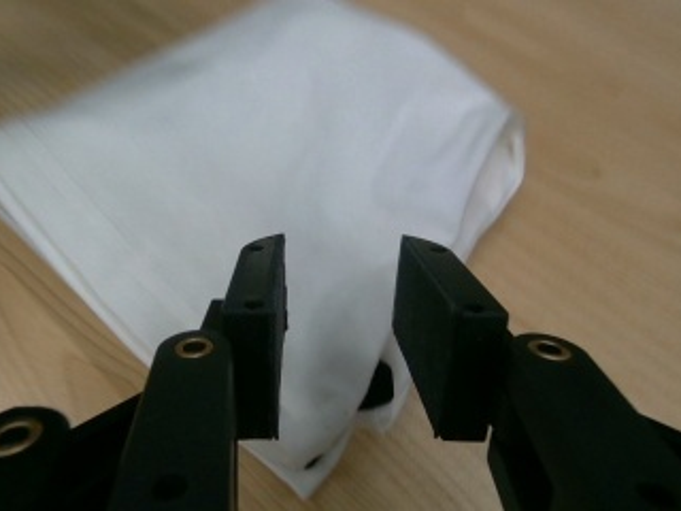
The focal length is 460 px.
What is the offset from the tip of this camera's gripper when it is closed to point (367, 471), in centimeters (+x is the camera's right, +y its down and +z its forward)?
(1.1, 6.4, 3.9)

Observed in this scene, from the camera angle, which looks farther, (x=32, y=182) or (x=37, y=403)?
(x=32, y=182)

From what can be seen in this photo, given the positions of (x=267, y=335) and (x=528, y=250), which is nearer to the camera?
(x=267, y=335)

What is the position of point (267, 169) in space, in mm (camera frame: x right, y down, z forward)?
(-31, -36, 190)

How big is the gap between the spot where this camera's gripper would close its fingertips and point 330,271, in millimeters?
61

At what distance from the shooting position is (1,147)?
173 millimetres

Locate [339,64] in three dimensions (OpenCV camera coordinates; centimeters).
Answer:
(-0.1, -8.9, 21.7)

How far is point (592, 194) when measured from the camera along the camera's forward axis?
0.230 meters

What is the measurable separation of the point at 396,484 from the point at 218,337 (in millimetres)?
107

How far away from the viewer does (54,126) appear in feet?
0.594

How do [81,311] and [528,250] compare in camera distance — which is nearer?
[81,311]

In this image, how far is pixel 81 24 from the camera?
24.5cm

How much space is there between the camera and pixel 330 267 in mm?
175

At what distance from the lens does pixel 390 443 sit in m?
0.157

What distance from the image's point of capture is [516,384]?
6.9 cm

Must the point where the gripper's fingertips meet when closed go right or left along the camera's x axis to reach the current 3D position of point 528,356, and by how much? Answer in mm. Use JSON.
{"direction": "right", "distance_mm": 30}

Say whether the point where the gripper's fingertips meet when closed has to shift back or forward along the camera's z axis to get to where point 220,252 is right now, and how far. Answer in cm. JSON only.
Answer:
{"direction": "forward", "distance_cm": 5.9}

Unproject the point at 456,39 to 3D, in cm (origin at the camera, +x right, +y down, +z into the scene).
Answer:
(6.8, -12.8, 28.0)

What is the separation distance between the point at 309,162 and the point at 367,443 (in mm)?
111

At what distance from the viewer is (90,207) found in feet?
0.556

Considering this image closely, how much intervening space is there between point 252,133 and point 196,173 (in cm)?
3.1

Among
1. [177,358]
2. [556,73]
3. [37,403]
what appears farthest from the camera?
[556,73]

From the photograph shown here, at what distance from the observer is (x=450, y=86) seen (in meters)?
0.215

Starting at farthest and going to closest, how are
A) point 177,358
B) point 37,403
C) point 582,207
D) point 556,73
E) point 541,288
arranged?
point 556,73 → point 582,207 → point 541,288 → point 37,403 → point 177,358

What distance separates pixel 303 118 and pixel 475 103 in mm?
77

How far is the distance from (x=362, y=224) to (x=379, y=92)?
0.225ft

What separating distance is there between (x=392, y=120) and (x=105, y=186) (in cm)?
12.4
